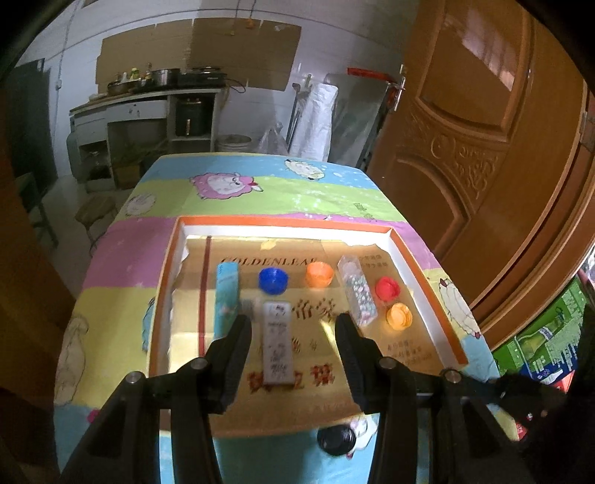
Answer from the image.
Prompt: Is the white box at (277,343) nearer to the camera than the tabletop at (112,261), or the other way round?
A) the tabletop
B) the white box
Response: B

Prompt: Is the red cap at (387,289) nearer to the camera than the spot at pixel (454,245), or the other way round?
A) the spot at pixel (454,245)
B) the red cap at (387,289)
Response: B

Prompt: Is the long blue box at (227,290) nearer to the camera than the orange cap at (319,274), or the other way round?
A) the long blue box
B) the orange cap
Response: A

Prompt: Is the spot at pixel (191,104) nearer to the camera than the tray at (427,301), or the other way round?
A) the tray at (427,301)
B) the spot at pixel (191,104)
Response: A

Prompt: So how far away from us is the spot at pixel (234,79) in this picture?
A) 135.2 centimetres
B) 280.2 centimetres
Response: A

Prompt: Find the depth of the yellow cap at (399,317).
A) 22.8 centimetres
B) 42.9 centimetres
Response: A

